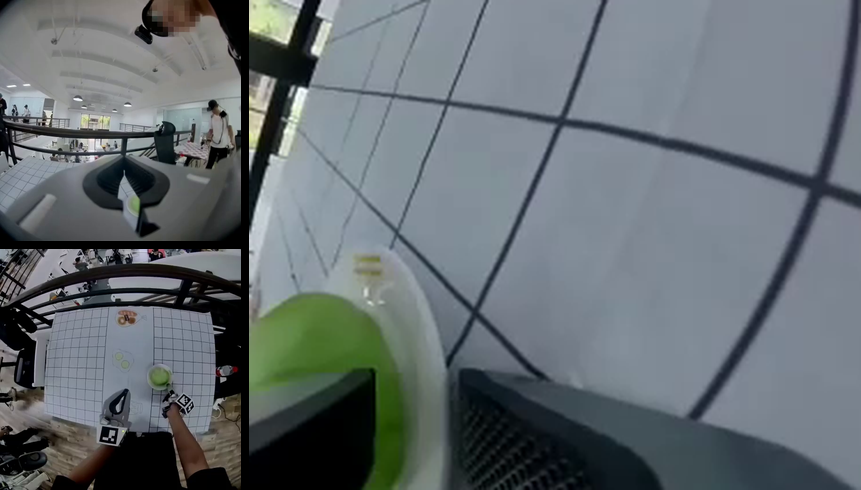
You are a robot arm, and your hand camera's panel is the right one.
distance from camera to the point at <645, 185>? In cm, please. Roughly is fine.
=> 8 centimetres.
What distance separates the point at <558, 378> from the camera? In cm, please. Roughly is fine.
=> 9 centimetres.
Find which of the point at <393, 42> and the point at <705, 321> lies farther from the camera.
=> The point at <393, 42>.
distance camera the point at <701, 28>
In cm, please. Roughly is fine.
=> 8 centimetres.
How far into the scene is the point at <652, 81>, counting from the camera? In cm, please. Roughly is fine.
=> 9 centimetres.
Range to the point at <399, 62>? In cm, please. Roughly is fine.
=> 18 centimetres.
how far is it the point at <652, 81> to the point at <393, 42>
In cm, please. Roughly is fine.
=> 20 centimetres.
